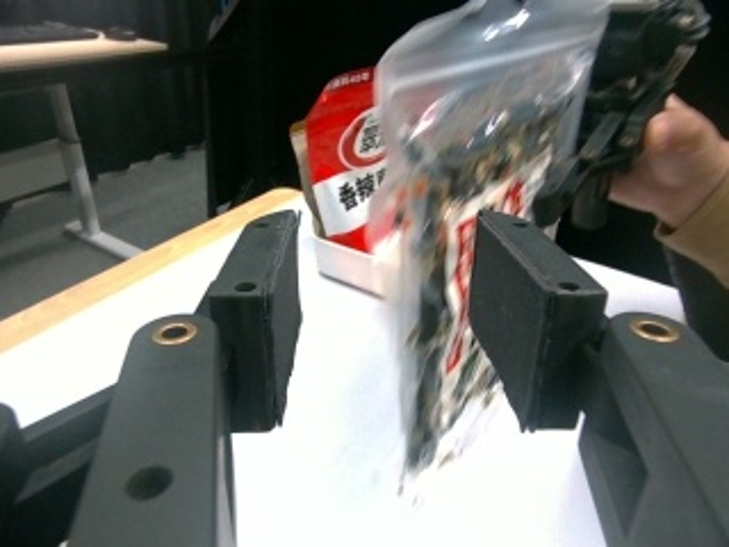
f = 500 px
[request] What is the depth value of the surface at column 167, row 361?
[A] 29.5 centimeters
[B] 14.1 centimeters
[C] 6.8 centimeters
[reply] [C]
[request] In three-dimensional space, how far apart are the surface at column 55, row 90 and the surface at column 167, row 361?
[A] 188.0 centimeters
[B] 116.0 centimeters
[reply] [A]
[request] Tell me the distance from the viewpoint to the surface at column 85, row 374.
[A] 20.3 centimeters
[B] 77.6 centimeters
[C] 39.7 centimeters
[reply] [C]
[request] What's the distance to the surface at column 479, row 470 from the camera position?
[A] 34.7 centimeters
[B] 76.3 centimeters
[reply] [A]
